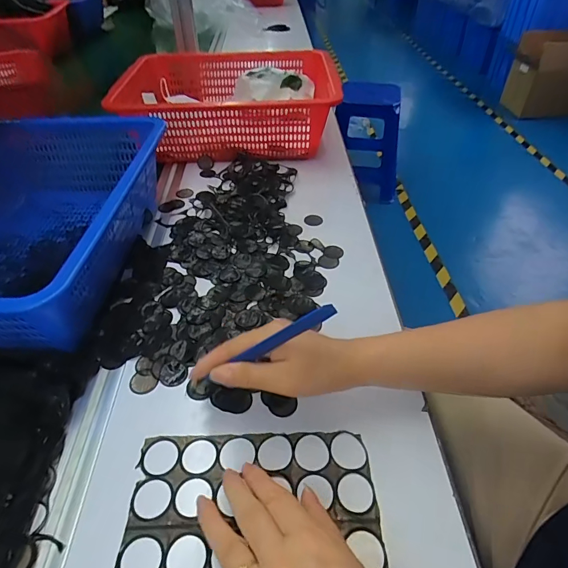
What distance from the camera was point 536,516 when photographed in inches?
16.14

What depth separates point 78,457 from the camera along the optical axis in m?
0.352

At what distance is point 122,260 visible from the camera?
530mm

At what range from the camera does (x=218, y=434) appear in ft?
1.202

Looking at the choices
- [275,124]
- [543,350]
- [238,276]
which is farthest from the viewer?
[275,124]

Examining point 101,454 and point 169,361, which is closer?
point 101,454

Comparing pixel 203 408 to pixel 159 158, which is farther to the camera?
pixel 159 158

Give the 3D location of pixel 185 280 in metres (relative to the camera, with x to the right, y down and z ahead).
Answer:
(-0.124, -0.004, 0.508)

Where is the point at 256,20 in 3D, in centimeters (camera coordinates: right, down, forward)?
(-9.4, -90.1, 137.4)

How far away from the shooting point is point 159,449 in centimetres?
35.6

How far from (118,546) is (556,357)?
1.215 ft

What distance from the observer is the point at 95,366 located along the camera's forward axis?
1.366ft

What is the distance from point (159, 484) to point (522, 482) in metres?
0.376

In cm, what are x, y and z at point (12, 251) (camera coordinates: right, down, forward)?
(-37.6, -4.5, 55.7)

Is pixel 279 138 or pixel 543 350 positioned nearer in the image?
pixel 543 350

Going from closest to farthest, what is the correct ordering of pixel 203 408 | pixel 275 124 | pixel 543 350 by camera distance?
pixel 543 350 < pixel 203 408 < pixel 275 124

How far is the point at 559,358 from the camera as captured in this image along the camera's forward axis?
32.4 cm

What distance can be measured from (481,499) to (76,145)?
0.708 metres

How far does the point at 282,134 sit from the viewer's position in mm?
690

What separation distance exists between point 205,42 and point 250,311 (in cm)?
127.7

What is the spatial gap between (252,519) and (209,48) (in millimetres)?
1507

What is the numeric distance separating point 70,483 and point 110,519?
5.2 centimetres

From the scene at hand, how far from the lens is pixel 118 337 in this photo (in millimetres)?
443
